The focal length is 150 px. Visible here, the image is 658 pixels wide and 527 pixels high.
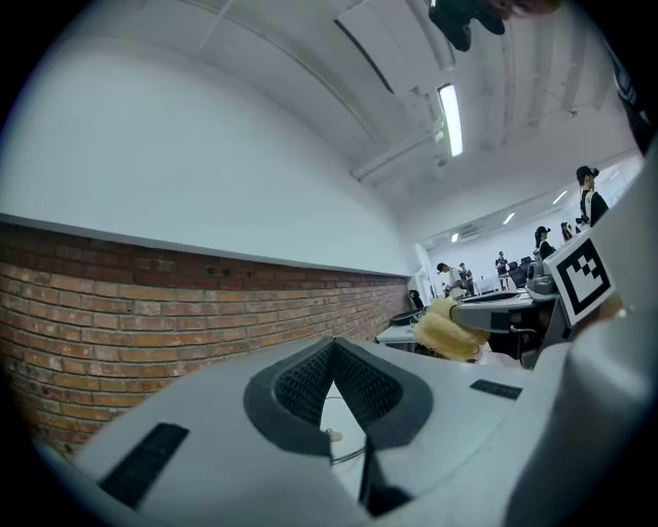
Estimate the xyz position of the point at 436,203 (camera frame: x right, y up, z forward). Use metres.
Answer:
(2.290, 1.266, 2.887)

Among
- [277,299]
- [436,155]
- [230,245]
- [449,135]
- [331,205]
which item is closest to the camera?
[230,245]

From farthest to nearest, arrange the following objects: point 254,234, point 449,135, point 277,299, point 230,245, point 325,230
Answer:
point 449,135 > point 325,230 > point 277,299 > point 254,234 > point 230,245

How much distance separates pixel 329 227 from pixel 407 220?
9.253 feet

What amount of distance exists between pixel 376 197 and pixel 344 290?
201.3 centimetres

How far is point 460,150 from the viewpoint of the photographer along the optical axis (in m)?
1.633

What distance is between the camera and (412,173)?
2594mm

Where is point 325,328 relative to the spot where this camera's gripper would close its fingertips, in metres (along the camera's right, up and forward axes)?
(-0.047, -0.417, 0.919)

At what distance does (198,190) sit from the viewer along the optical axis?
0.507m

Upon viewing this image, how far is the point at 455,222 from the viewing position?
265.3cm

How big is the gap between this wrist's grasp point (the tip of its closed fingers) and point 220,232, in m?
0.664

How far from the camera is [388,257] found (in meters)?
2.066

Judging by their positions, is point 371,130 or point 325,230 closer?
point 325,230

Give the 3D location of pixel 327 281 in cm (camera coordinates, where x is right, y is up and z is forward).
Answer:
(-2.8, -15.6, 119.2)

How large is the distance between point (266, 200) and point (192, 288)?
569 millimetres

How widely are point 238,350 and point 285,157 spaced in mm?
1240

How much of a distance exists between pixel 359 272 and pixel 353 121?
1.802 meters

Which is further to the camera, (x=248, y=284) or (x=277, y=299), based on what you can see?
(x=277, y=299)

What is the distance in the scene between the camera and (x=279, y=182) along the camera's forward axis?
888 mm

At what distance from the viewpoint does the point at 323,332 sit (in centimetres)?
100.0

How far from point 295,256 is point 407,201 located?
3411 millimetres

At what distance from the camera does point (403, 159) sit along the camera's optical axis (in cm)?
175.4

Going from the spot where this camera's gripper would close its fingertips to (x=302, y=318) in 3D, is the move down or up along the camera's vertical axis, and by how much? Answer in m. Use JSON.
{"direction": "down", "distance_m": 0.299}

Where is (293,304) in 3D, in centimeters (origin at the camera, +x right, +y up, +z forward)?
(-22.5, -25.7, 89.8)

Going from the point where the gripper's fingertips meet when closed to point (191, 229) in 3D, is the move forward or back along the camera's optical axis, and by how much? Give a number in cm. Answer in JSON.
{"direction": "forward", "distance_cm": 35.6}

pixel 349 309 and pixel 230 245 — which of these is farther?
pixel 349 309

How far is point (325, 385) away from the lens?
0.090 m
